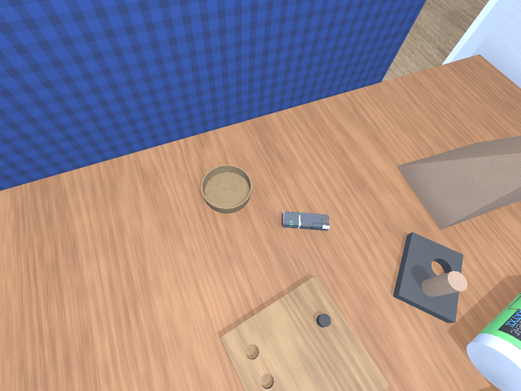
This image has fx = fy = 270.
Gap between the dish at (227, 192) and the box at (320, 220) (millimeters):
46mm
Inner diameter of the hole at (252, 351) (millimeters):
13mm
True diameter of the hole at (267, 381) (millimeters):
12mm
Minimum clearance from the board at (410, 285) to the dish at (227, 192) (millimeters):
202mm
